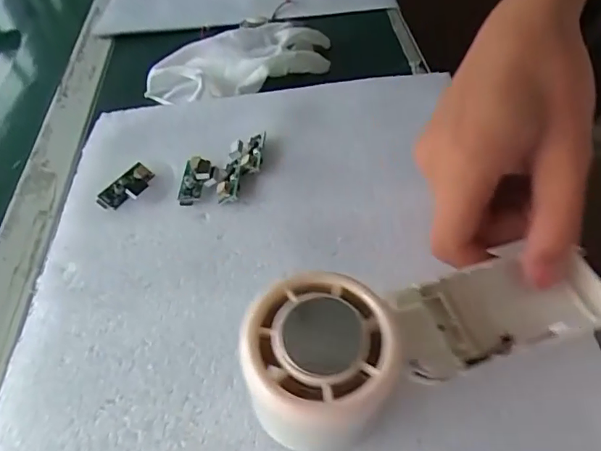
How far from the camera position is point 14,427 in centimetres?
21.2

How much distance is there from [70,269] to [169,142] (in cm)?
12.3

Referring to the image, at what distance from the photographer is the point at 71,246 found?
28.1cm

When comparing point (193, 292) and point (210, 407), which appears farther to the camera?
point (193, 292)

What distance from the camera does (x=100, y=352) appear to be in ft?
0.766

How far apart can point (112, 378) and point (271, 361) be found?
0.100 metres

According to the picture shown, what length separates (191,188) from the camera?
30.1 centimetres

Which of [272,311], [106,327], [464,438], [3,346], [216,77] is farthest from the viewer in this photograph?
[216,77]

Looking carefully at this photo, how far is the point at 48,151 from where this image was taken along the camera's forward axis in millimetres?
393

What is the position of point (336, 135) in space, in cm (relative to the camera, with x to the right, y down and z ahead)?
(2.4, -6.2, 33.0)

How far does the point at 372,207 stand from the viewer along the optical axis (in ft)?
0.935

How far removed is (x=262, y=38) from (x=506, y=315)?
32.5cm

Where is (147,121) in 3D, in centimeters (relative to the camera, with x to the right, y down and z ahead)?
(-11.8, -8.1, 37.4)

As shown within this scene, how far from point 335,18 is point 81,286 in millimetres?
385

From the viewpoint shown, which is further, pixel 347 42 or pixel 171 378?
pixel 347 42

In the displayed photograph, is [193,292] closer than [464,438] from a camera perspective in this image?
No

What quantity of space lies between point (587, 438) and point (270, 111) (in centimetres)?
27.1

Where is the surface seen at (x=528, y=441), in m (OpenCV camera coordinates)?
(0.092, 0.087, 0.194)

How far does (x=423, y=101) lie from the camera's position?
348 millimetres

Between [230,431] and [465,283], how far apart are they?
0.121 m

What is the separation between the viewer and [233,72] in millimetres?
413

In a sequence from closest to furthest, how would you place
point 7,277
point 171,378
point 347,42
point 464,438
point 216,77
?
point 464,438 → point 171,378 → point 7,277 → point 216,77 → point 347,42

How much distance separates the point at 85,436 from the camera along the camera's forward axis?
20.8cm
